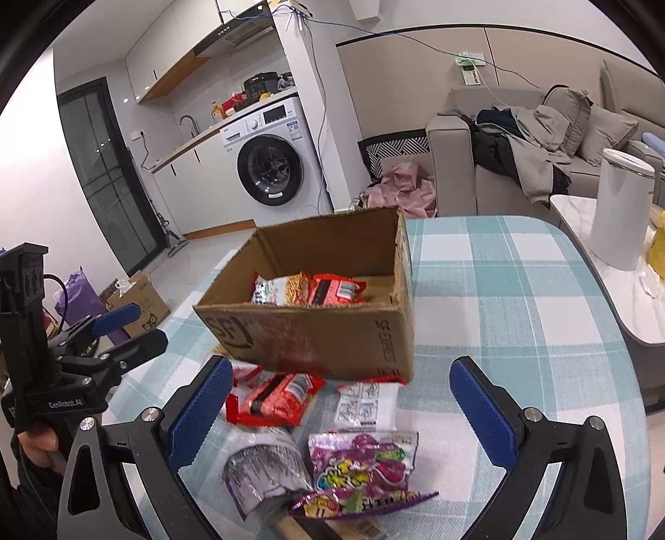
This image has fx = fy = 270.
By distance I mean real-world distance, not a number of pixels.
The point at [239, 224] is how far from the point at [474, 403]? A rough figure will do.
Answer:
224 cm.
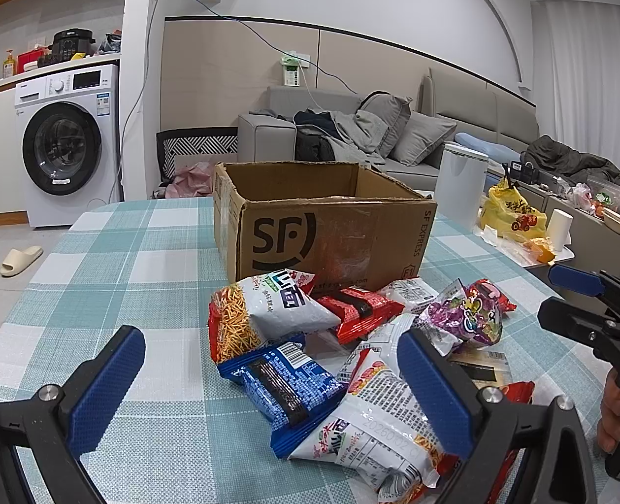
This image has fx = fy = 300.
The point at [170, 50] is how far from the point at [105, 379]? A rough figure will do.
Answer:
207 cm.
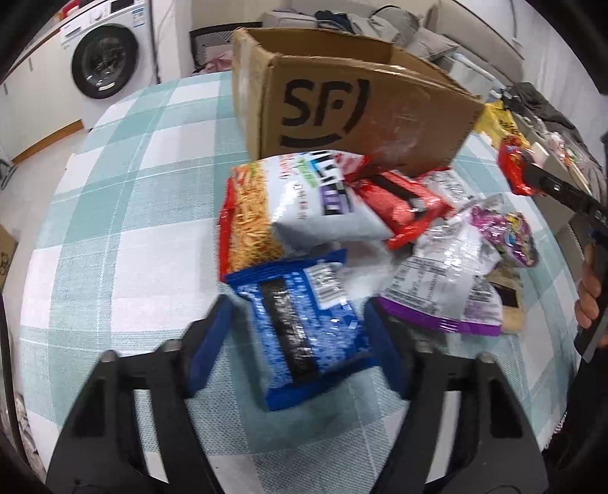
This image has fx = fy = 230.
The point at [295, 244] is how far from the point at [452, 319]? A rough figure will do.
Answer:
9 cm.
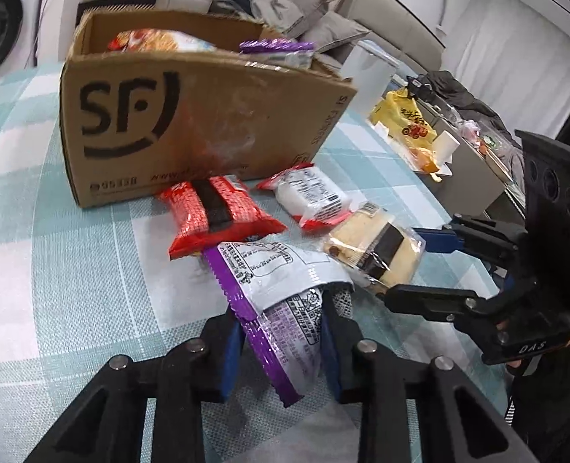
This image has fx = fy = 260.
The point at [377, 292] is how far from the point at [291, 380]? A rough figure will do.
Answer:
8 cm.
